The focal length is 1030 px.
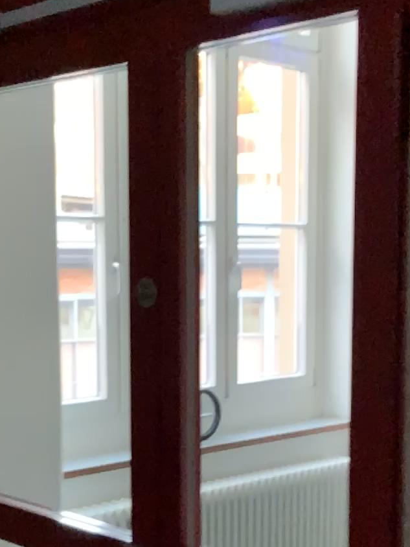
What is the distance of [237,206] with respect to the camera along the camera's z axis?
4770mm

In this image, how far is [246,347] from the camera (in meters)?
4.87

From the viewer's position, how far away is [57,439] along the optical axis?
3545 millimetres

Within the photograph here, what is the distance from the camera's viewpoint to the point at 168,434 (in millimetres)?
1958

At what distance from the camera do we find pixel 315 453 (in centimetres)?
465

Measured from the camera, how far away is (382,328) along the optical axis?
1.62 m

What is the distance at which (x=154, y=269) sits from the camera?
1937 millimetres

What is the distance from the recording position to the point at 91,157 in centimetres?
429

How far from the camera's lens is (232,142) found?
15.7ft
